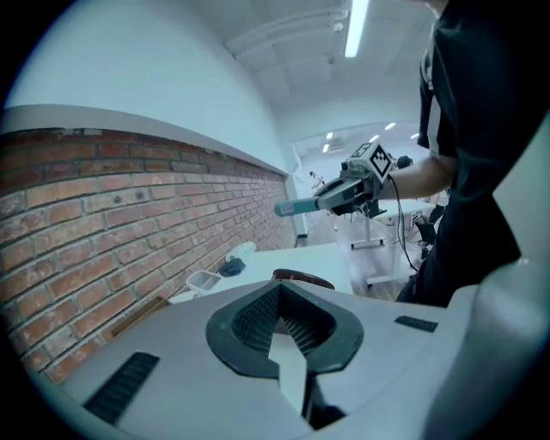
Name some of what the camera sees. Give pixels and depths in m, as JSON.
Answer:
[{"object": "counter", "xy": [318, 257], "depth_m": 0.552}]

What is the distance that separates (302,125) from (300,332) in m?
2.954

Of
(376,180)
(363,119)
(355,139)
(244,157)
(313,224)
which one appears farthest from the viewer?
(355,139)

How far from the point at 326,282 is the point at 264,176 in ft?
4.709

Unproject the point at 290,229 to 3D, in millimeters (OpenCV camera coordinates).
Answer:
(258, 182, 2332)

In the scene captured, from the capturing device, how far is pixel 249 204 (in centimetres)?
108.2

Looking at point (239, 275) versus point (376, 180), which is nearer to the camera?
point (376, 180)

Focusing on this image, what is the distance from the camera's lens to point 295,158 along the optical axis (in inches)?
94.84

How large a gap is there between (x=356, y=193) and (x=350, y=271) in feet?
4.861

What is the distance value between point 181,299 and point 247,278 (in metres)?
0.265

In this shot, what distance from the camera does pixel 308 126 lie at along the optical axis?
2207mm

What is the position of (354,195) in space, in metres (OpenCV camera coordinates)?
(0.157, -0.048, 0.237)

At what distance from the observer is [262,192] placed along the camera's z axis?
1385mm

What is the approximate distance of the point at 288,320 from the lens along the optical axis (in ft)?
0.308

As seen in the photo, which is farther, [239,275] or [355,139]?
[355,139]

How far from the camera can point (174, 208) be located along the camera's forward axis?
0.459m

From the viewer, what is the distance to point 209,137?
52.4cm

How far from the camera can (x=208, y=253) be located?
1.934ft
